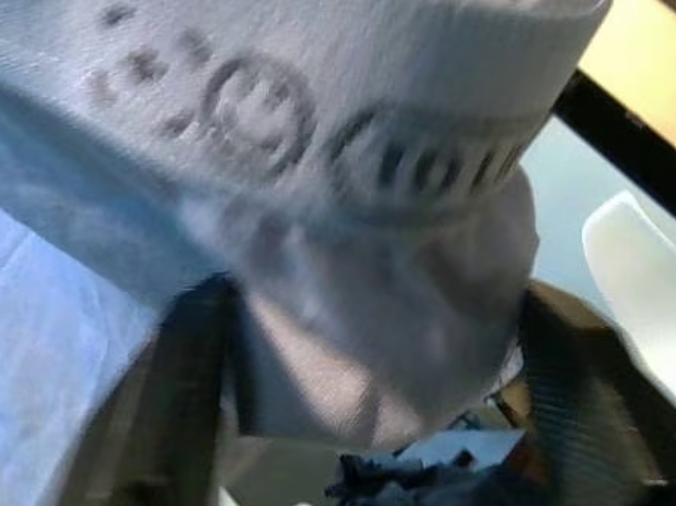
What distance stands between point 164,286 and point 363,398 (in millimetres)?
39

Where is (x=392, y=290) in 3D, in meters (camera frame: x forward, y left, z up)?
(0.092, -0.008, -0.006)

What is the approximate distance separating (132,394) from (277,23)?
4.9cm

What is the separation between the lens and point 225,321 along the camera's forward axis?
0.308 ft

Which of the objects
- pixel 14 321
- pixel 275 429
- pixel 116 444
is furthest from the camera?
pixel 14 321

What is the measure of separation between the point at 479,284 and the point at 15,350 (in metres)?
0.107

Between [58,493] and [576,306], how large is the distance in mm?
76

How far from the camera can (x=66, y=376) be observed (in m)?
0.135

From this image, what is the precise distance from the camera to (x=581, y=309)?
0.096 m

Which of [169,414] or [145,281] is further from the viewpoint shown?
[145,281]

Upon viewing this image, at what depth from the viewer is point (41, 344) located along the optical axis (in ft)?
0.454

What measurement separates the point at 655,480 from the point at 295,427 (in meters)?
0.050

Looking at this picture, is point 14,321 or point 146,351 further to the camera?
point 14,321

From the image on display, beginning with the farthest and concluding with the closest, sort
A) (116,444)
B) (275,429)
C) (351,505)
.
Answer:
(351,505), (275,429), (116,444)

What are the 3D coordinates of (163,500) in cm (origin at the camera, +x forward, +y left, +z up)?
(7.4, 2.1, -2.9)

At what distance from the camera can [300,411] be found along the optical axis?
0.096 meters

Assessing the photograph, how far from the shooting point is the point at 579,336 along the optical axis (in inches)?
3.54

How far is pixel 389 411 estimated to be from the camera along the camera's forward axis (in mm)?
97

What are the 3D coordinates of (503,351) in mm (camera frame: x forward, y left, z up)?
(104, -27, -16)

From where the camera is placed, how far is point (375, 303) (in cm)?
9.2

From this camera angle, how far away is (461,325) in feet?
0.325

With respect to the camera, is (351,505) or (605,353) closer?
(605,353)
